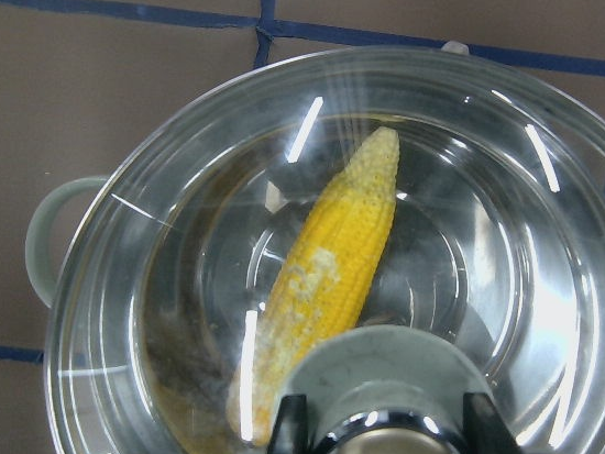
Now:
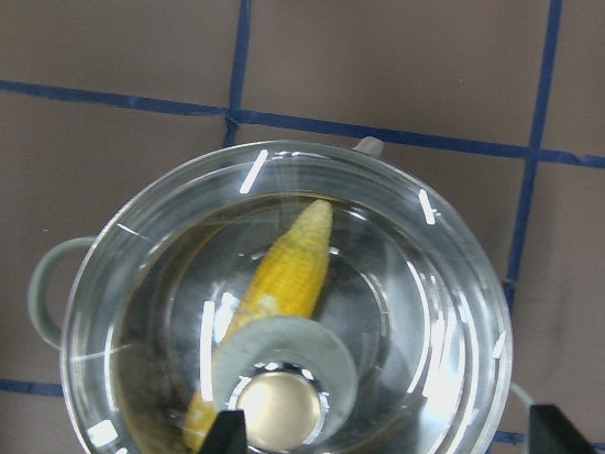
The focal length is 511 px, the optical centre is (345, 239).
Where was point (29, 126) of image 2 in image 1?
[17, 46]
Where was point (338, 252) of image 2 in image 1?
[403, 192]
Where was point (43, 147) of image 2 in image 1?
[36, 72]
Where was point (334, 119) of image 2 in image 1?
[392, 30]
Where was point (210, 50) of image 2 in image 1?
out of view
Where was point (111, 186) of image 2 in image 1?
[121, 119]
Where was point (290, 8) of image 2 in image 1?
out of view
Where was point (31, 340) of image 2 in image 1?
[37, 303]
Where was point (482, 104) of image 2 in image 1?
[576, 9]
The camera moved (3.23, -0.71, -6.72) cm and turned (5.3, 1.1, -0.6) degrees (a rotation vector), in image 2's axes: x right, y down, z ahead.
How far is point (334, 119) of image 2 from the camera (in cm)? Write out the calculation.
Same point in image 1: (392, 30)
Lens distortion: small
With the camera's turn undone = (392, 30) rotated by (-5.3, -1.1, 0.6) degrees = (383, 84)
Disparity in x = 383 - 334 = 49 px
Pixels from centre = 383 - 345 = 38 px
Depth = (focal length * move right - pixels from centre * move ahead) / disparity = (511 * 3.23 - 38 * (-6.72)) / 49 = (1650.53 - (-255.36)) / 49 = 1905.89 / 49 = 38.9 cm
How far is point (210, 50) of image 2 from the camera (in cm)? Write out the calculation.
Same point in image 1: out of view, so can't triangulate
Estimated depth ≈ 38.8 cm
